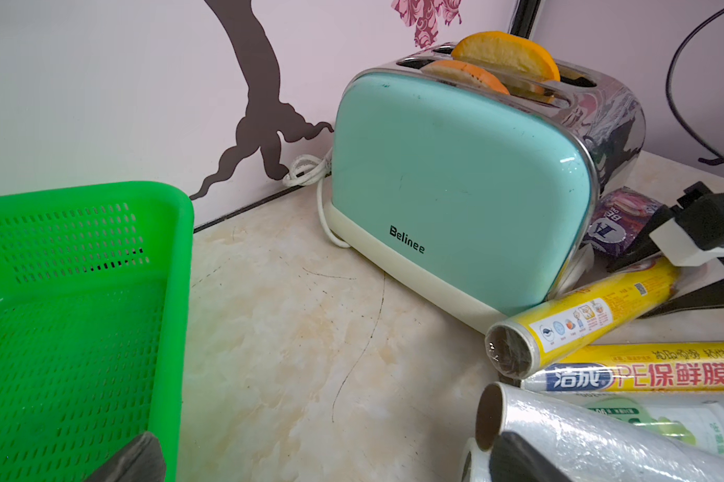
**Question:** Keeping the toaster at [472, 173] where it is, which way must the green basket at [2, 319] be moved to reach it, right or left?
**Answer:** Right.

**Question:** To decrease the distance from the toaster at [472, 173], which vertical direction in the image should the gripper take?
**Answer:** Up.

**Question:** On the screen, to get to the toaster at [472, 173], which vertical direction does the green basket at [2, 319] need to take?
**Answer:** Up.

